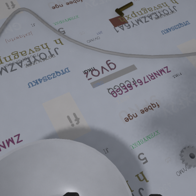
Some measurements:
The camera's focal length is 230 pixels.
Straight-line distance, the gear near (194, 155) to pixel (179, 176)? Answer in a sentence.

They're about 3.6 cm apart.

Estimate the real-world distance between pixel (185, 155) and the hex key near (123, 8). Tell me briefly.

Close to 29.4 cm.

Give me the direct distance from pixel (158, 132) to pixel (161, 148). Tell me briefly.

About 2.3 cm, straight-line.

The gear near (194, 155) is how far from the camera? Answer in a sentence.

The gear near (194, 155) sits about 31.6 cm away.

